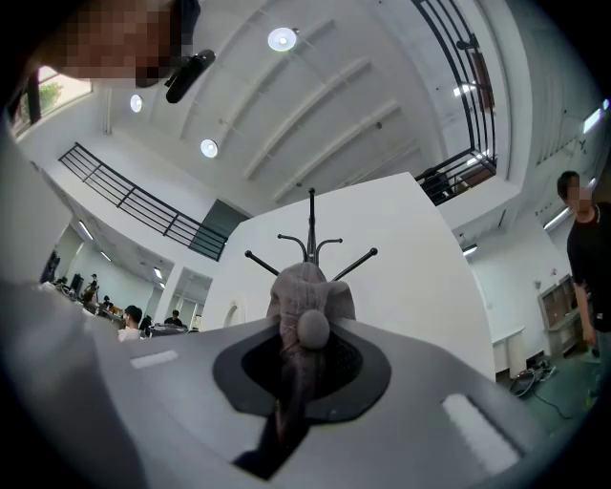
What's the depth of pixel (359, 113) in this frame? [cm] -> 328.3
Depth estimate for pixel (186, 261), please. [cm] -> 302.4
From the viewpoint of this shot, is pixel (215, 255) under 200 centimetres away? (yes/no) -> no
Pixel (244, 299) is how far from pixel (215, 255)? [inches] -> 126.9
